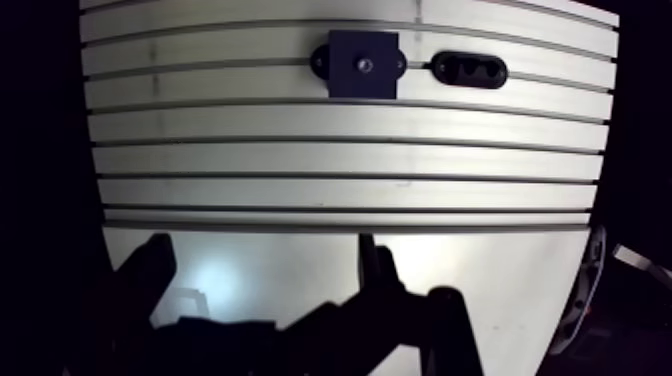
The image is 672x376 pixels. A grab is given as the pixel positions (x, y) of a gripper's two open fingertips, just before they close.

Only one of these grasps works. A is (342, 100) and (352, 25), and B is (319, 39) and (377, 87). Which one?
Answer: A

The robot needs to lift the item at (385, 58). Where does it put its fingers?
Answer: [[321, 62], [401, 66]]

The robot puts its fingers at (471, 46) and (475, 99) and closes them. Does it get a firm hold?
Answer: Yes

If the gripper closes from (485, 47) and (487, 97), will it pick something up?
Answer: Yes

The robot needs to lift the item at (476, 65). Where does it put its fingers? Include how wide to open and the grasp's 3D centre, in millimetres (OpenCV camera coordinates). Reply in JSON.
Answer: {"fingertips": [[470, 96], [472, 48]], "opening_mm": 63, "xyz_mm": [179, -161, 450]}

